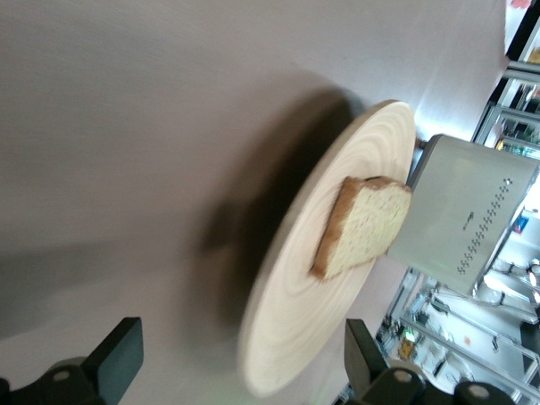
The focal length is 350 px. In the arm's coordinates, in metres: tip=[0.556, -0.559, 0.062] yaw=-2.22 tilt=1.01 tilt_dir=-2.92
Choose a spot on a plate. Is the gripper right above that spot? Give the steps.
Plate: at (325, 301)
Where the gripper would land: (153, 270)
Offset right in the image ≈ 0.172 m
Offset up in the image ≈ -0.184 m
Image right, in the arm's axes = (cos(yaw), sin(yaw)) = (cos(-2.22), sin(-2.22)) = (-0.605, -0.797)
Image up, in the arm's axes = (-sin(yaw), cos(yaw)) = (0.797, -0.605)
Move = offset right * image right + offset up * image up = 0.172 * (-0.605, -0.797) + (-0.184) * (0.797, -0.605) = (-0.251, -0.026) m
Goal = tip + move = (0.556, -0.559) + (-0.251, -0.026) = (0.305, -0.585) m
Distance to move = sqrt((-0.251)^2 + (-0.026)^2) = 0.252 m
Lined up (within 0.02 m)? 0.252 >= 0.02, so no
